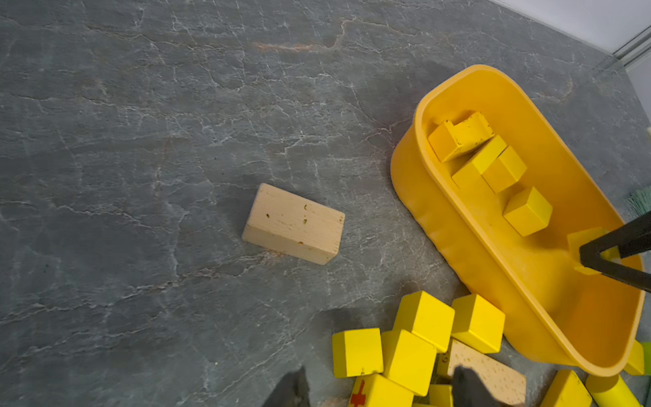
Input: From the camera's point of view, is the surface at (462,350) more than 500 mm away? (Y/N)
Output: N
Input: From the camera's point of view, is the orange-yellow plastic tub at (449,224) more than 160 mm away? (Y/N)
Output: Y
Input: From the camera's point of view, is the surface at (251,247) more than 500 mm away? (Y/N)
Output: N
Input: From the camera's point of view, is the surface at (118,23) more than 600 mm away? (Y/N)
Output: N
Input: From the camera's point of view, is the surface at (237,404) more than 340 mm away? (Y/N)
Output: N
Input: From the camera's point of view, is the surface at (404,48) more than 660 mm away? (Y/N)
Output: N
